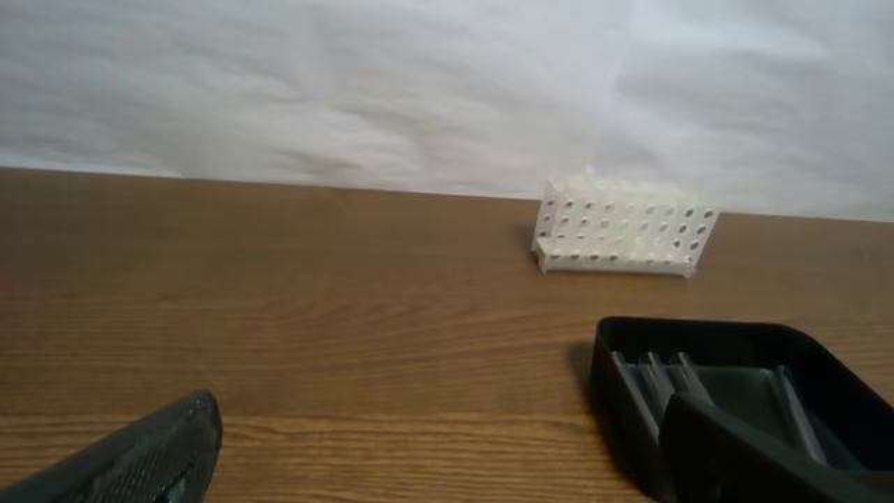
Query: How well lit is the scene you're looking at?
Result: It's fairly dim, with the front of the view especially dark.
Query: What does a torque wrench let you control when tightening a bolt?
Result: How much torque is applied
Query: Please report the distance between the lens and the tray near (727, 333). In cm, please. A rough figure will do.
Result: 36 cm
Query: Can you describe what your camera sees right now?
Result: I see a brown wood-grain surface with a wrinkled white sheet behind it. A white holder full of holes stands towards the back, and a black container with clear, slender pieces in it is at the lower right. Two dark gripper fingers reach in from the bottom corners.
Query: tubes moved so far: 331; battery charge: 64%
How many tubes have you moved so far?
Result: 331 tubes
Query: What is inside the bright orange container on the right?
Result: The container on the right is black, not orange, and it holds several clear, tube-like pieces.
